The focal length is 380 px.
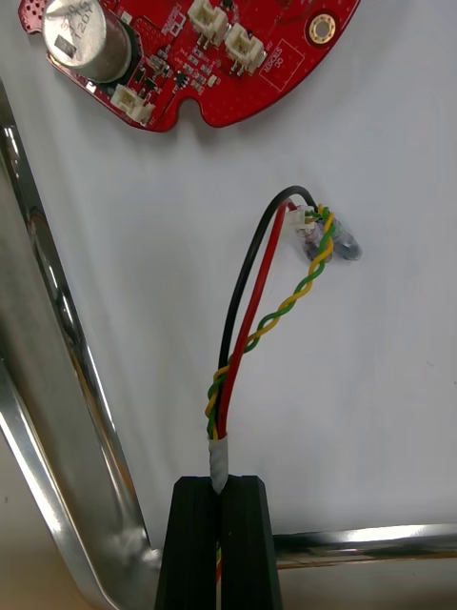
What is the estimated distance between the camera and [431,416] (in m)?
0.15

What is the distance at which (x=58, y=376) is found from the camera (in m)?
0.13

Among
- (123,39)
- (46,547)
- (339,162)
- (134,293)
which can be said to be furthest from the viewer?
(46,547)

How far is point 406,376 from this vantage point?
0.461ft

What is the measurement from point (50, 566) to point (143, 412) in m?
0.12

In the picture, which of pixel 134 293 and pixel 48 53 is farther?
pixel 134 293

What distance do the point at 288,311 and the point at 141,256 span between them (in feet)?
0.17

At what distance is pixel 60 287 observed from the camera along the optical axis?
0.430 feet

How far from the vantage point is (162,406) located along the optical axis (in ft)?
0.50

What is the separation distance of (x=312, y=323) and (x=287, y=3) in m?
0.09

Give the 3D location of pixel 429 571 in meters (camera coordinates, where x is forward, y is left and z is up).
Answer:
(0.161, -0.090, -0.115)

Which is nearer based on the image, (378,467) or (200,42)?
(200,42)

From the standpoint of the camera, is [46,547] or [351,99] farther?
[46,547]

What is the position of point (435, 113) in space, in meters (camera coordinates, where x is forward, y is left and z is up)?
(0.107, -0.062, 0.055)

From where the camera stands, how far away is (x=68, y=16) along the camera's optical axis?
8.3cm

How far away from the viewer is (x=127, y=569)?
0.546 feet

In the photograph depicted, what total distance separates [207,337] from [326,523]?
0.11 m

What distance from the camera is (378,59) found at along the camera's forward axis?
102 mm

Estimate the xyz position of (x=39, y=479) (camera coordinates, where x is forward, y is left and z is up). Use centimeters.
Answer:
(13.0, 6.3, -6.1)

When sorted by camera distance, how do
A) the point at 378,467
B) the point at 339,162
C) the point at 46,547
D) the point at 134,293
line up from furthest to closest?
the point at 46,547 > the point at 378,467 > the point at 134,293 > the point at 339,162

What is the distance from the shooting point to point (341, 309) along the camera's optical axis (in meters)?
0.13

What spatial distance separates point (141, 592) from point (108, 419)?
3.28 inches

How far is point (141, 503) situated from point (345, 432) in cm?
9.8
